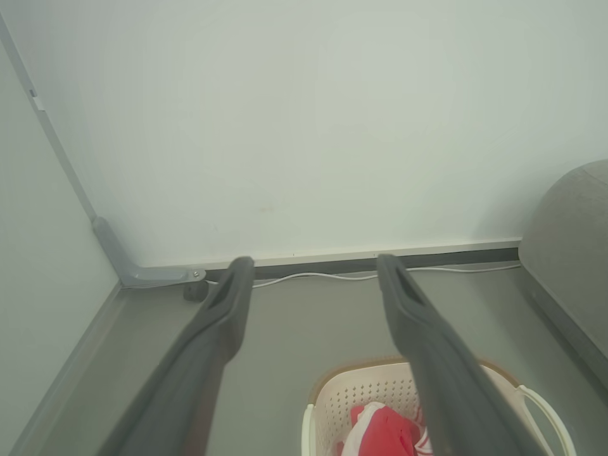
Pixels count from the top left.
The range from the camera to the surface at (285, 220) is 78.0 centimetres.
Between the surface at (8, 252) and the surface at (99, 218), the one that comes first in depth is the surface at (8, 252).
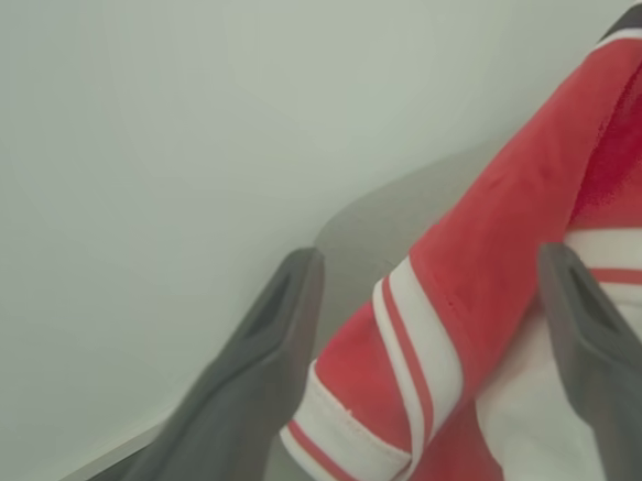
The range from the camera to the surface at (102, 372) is 71.7 centimetres.
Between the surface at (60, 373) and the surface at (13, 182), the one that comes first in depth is the surface at (13, 182).
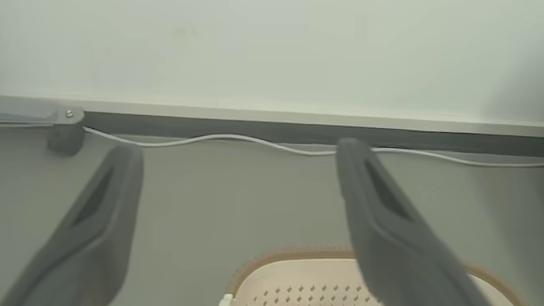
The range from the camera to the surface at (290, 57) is 81.6 centimetres.
